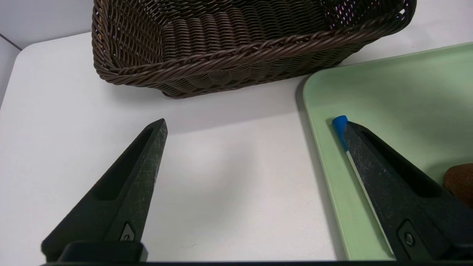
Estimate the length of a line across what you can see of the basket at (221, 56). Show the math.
Real size ≈ 27.2 cm
Edges: (92, 49), (360, 49)
Size in the image = 360 − 92 = 268 px
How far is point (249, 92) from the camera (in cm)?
30.5
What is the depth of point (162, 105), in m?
0.32
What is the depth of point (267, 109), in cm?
29.3
